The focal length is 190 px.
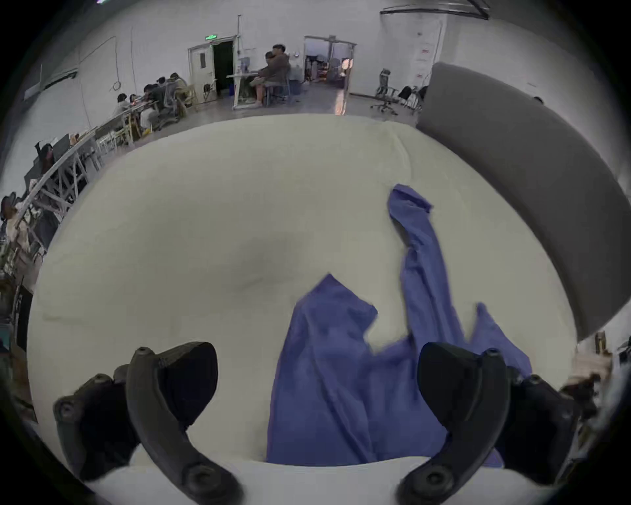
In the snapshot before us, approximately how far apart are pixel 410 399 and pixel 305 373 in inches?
4.88

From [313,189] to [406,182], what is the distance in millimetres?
247

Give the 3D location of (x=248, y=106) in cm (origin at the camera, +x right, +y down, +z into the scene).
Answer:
(-130.7, -285.1, 275.9)

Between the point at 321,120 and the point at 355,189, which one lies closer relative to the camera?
the point at 355,189

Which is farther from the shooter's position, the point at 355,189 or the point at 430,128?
the point at 430,128

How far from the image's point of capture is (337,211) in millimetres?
323

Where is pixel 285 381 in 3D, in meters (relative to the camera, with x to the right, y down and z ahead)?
(-0.031, 0.132, 0.161)

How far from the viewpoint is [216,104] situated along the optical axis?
135.90 inches

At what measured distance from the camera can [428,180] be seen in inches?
17.63

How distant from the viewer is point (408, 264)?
25.8cm

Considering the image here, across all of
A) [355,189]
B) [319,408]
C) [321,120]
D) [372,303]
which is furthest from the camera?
[321,120]

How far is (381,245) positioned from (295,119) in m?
0.745

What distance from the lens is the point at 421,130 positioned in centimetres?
88.0

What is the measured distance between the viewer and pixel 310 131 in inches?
23.21

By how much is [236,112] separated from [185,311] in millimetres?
3805

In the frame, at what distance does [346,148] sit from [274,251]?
1.408 ft

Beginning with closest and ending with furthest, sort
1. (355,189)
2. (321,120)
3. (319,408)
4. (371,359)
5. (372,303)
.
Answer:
1. (319,408)
2. (371,359)
3. (372,303)
4. (355,189)
5. (321,120)

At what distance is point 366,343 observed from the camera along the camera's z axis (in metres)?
0.194

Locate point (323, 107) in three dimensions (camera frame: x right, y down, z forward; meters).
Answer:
(0.157, -3.003, 3.106)

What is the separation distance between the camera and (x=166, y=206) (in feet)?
1.014

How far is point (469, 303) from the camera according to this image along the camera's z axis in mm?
229

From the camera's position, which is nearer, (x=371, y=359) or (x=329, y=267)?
(x=371, y=359)

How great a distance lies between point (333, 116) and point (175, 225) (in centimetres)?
88.5
